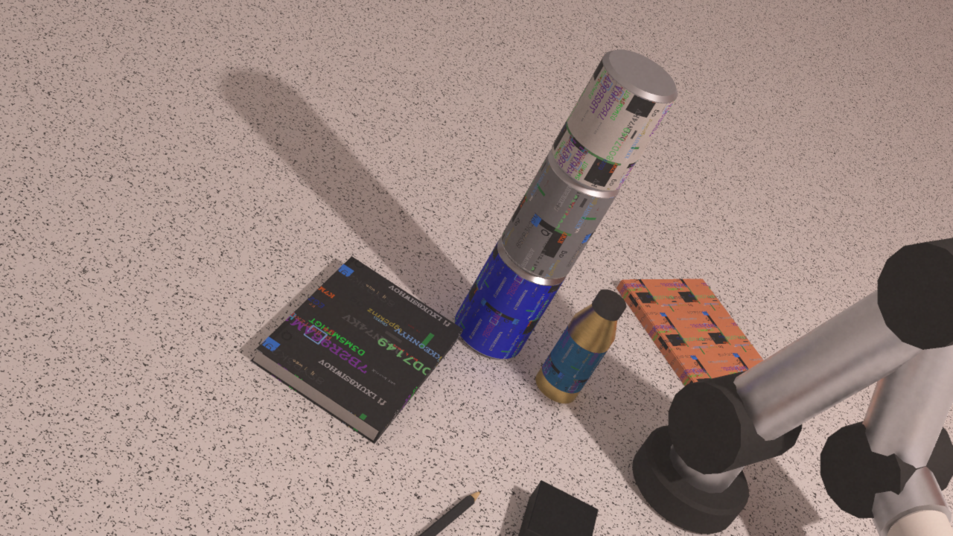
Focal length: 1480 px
1. How far does the can @ [613, 120] sit from the bottle @ [581, 348] (m)?
0.24
2. The spot at [663, 525] is less than 0.63 m from camera, true? Yes or no?
no
3. please estimate depth for the can @ [613, 120]
Report lengths in m.
1.28
4. What's the depth of the spot at [345, 263] in this frame (m)?
1.44
5. Which is the closer of the two, the spot at [554, 490] or the spot at [730, 368]?
spot at [554, 490]
